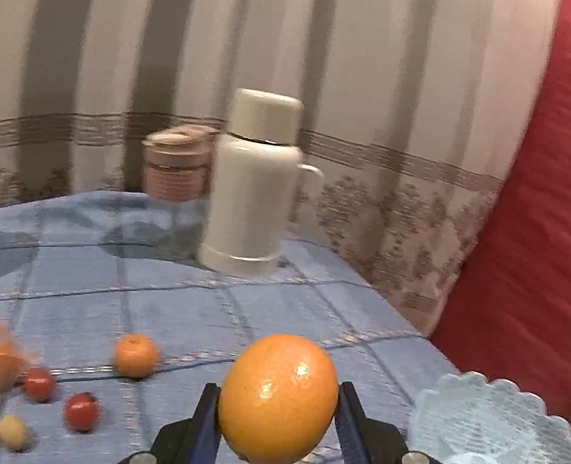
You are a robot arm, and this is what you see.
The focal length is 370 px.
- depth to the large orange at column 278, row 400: 4 inches
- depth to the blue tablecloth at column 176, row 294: 16 inches
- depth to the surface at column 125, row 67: 20 inches
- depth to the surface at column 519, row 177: 41 inches
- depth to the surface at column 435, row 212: 37 inches
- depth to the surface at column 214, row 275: 19 inches
